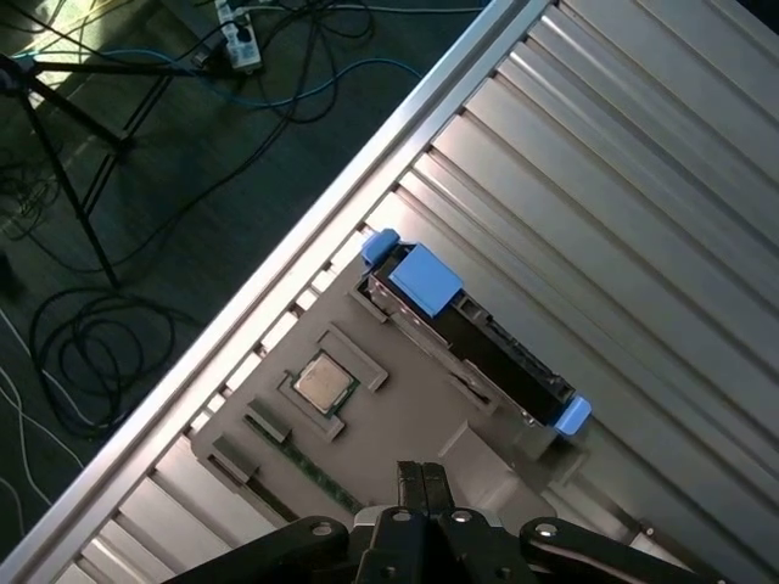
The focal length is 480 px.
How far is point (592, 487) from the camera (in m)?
0.361
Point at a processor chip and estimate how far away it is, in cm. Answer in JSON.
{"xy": [323, 382], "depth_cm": 34.2}
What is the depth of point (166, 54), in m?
1.188
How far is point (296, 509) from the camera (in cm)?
34.5
